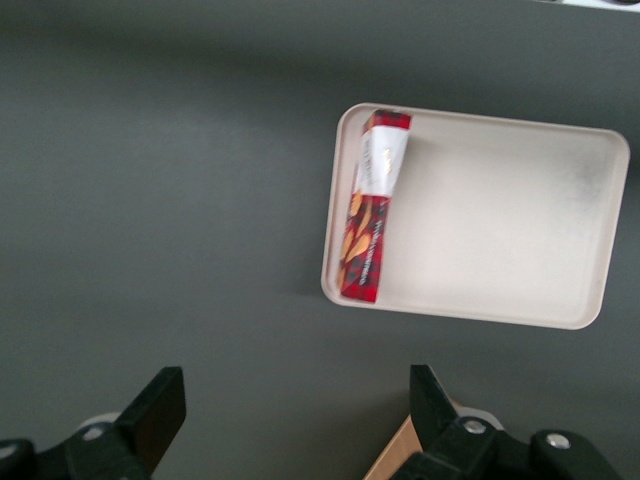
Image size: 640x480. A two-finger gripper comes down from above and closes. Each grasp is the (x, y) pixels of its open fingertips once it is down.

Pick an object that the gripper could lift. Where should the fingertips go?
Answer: [[340, 222], [403, 223]]

